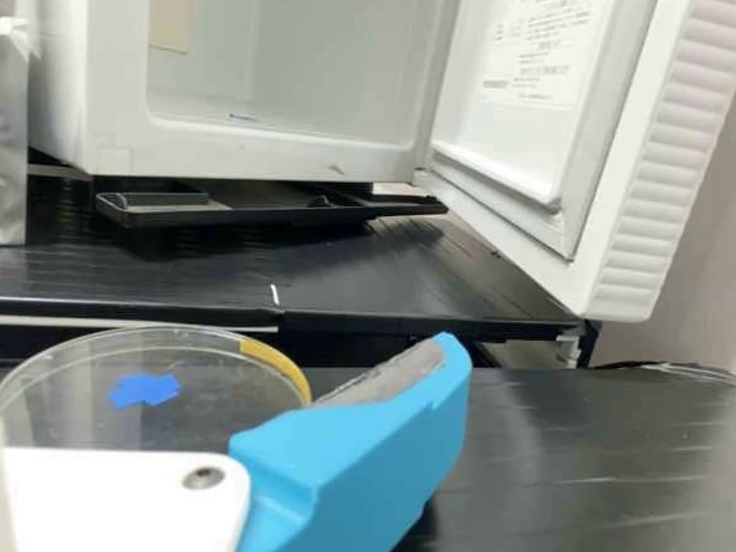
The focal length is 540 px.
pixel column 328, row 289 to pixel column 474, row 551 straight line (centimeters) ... 19.9
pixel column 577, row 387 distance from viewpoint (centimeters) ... 24.6
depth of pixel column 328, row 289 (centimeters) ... 32.7
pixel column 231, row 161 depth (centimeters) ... 38.8
